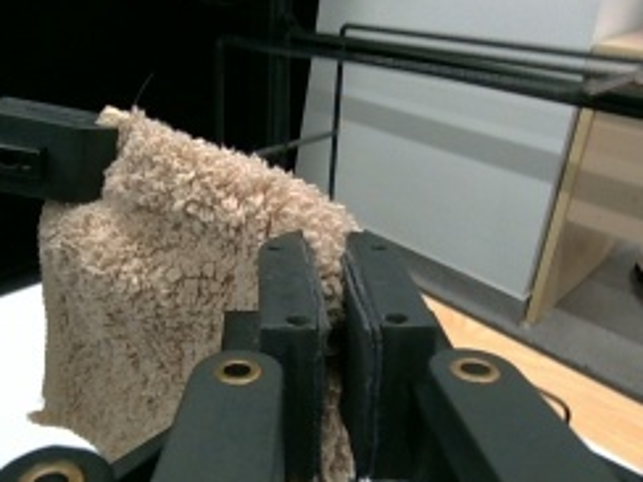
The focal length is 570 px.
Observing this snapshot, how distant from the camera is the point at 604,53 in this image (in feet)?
4.196

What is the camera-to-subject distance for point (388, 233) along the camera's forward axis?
1.842m

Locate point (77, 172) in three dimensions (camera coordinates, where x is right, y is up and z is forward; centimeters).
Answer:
(-7.0, 2.0, 15.9)

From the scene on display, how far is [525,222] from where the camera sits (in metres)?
1.522

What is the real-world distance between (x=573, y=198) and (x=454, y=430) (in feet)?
5.002

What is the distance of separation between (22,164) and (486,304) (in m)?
1.620

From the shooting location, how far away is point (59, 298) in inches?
6.82

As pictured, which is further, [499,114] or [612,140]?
[499,114]

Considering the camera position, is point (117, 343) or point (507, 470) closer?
point (507, 470)

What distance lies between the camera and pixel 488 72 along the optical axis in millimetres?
1129

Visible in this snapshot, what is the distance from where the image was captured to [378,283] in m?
0.091

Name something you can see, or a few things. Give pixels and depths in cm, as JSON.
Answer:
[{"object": "cloth", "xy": [156, 254], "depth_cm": 15.8}]

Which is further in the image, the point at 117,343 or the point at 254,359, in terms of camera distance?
the point at 117,343

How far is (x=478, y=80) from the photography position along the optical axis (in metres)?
1.152

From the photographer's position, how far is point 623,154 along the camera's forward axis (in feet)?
4.439

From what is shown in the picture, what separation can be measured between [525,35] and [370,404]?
1456 millimetres

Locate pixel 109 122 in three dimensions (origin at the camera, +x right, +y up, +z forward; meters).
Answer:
(-0.062, 0.035, 0.163)

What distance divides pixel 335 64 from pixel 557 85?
834 millimetres
